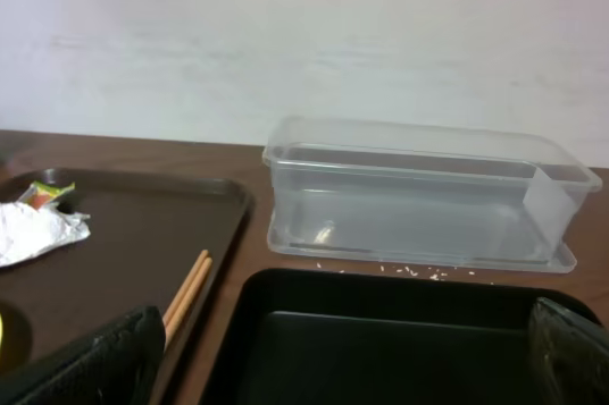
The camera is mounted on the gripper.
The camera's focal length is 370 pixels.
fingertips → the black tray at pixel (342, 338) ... 212mm
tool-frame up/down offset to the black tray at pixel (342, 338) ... down: 151mm
